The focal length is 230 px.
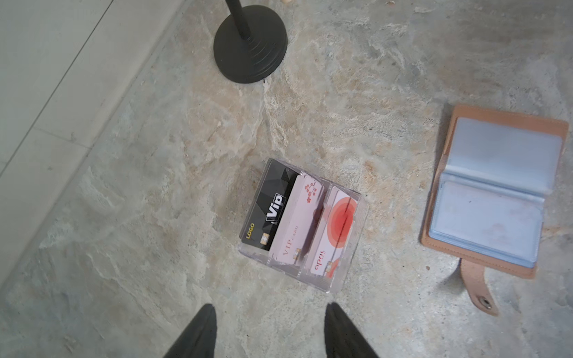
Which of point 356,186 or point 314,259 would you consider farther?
point 356,186

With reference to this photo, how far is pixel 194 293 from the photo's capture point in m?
0.289

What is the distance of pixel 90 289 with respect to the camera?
1.018ft

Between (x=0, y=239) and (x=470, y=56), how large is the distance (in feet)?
2.347

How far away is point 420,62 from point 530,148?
149mm

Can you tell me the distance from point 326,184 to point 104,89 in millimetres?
388

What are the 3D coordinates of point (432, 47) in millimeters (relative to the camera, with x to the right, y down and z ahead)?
(186, -159, 310)

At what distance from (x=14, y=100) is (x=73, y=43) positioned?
103mm

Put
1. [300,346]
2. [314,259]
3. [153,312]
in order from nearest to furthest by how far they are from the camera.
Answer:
[314,259] < [300,346] < [153,312]

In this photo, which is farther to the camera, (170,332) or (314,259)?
(170,332)

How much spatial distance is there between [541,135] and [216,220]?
0.387 metres

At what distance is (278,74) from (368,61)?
0.404 feet

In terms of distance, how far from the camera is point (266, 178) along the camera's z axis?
0.777 feet

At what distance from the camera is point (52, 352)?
11.81 inches

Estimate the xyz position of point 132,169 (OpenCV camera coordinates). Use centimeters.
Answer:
(-23.8, -1.4, 33.9)

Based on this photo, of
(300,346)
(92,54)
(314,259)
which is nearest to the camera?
(314,259)

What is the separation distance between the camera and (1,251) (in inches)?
13.23

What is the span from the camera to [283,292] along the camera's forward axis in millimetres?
276

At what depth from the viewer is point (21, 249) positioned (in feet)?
1.120

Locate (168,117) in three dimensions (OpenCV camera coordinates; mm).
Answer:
(-186, -90, 348)

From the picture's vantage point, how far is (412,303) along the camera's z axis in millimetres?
258

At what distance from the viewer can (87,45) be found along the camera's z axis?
31.5 centimetres
